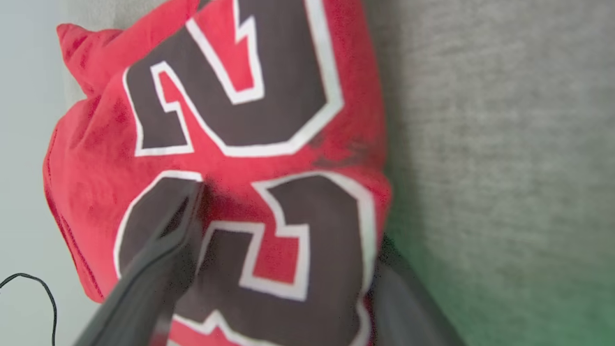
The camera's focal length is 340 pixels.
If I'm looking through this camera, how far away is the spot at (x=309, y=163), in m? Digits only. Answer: 0.076
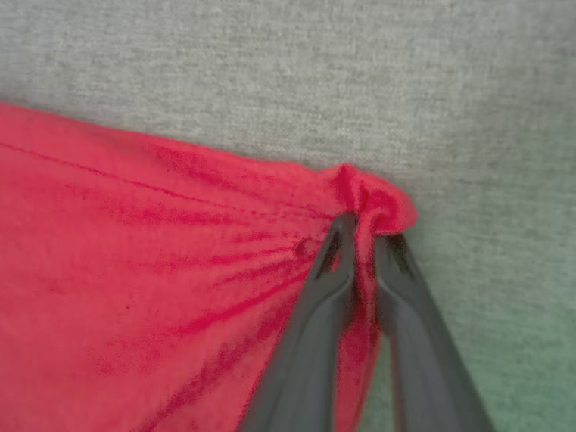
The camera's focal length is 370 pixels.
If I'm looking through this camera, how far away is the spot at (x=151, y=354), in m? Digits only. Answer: 0.116
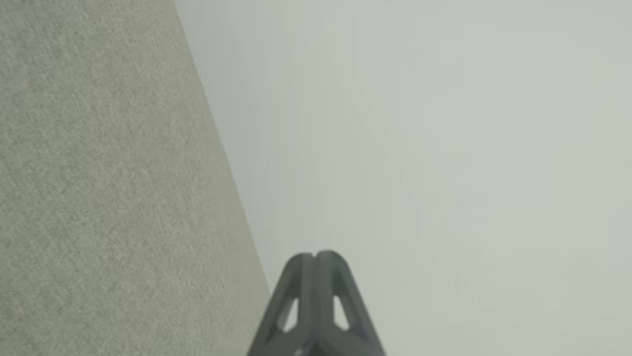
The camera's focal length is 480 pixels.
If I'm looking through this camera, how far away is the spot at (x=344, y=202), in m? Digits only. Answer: 0.699
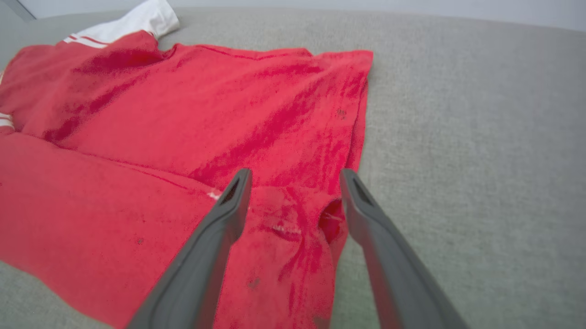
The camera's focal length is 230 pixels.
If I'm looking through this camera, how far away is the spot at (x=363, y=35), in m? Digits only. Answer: 0.225
